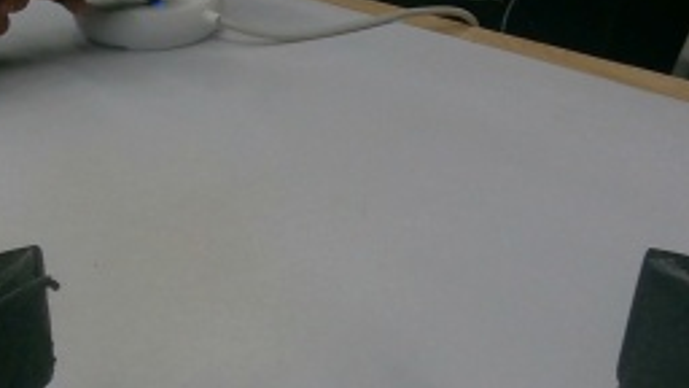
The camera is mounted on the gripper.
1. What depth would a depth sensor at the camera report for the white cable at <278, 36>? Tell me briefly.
Close to 17.6 inches.
